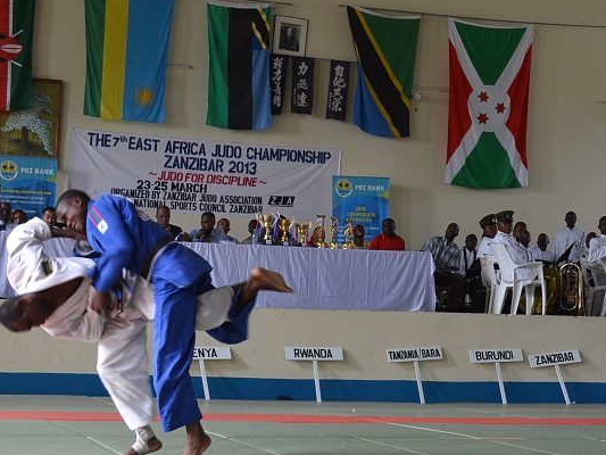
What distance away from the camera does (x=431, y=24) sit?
16.8 metres

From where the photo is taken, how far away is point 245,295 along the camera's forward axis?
535cm

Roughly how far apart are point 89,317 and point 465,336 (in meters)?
7.09

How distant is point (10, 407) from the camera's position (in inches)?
343

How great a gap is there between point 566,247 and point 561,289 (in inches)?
126

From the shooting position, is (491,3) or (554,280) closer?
(554,280)

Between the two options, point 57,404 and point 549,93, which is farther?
point 549,93

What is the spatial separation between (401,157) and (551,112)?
2.66m

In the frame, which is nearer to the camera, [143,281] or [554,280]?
[143,281]

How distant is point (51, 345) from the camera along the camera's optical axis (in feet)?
35.2

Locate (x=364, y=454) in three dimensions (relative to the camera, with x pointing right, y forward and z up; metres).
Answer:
(0.34, 5.99, -1.25)

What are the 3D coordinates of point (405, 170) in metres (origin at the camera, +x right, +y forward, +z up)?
(1.56, 16.57, 0.87)

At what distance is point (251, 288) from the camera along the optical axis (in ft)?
17.4

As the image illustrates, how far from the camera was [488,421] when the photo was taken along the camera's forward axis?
29.0 ft

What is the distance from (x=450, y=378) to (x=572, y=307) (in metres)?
2.52

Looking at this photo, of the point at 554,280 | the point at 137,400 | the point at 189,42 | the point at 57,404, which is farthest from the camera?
the point at 189,42

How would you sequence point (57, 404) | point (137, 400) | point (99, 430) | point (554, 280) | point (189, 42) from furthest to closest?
point (189, 42) > point (554, 280) > point (57, 404) > point (99, 430) > point (137, 400)

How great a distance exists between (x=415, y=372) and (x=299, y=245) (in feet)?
6.46

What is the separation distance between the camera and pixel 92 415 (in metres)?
8.17

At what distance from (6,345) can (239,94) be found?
21.0 ft

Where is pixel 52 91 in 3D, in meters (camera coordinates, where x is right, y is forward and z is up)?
(-3.46, 15.35, 1.88)

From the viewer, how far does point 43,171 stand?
1516 centimetres

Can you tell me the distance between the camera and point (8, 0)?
592 inches
